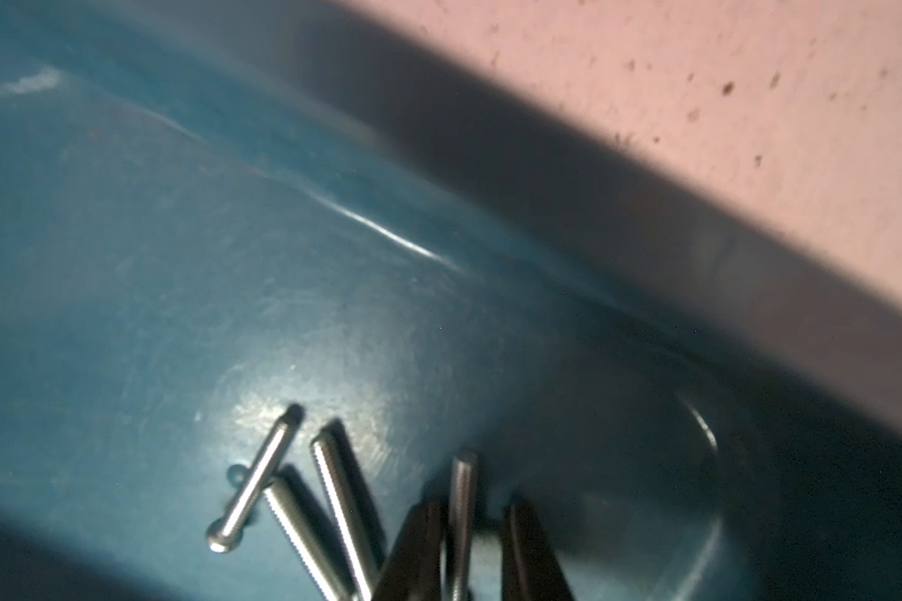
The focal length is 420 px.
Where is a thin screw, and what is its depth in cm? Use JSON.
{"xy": [223, 535], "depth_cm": 9.8}
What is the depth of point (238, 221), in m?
0.09
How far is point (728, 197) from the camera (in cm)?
8.3
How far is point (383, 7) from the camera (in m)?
0.08
